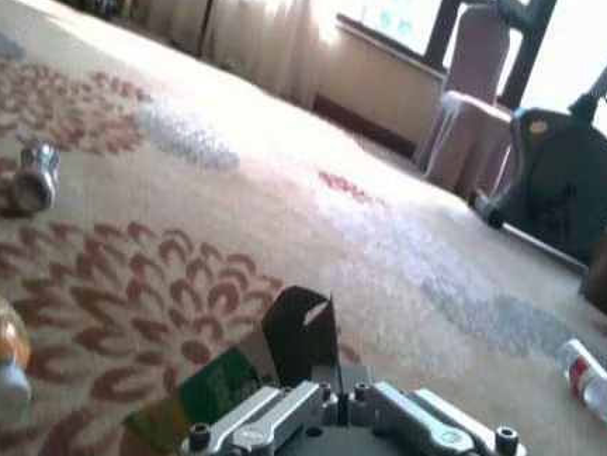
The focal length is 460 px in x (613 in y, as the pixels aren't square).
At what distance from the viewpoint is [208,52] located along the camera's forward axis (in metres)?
3.056

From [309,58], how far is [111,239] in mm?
2498

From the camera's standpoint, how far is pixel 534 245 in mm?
2344

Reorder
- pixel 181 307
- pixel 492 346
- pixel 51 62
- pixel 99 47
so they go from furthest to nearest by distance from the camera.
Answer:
pixel 99 47 > pixel 51 62 > pixel 492 346 > pixel 181 307

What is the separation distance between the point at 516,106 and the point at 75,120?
294.9 centimetres

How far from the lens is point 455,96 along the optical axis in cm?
275.1

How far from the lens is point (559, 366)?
105.4 cm

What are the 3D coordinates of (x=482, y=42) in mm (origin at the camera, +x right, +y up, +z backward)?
(1169, 907, -2947)

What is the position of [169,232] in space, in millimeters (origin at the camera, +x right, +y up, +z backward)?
(-238, -6, -811)

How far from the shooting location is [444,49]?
3179 millimetres

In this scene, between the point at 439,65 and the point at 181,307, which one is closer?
the point at 181,307

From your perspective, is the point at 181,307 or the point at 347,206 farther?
the point at 347,206

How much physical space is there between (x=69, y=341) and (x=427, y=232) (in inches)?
51.03

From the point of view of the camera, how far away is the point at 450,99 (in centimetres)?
278.6

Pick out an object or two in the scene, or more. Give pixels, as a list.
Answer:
- green wrapper (200, 397)

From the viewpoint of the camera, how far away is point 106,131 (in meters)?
1.100

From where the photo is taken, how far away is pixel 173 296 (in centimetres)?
65.8
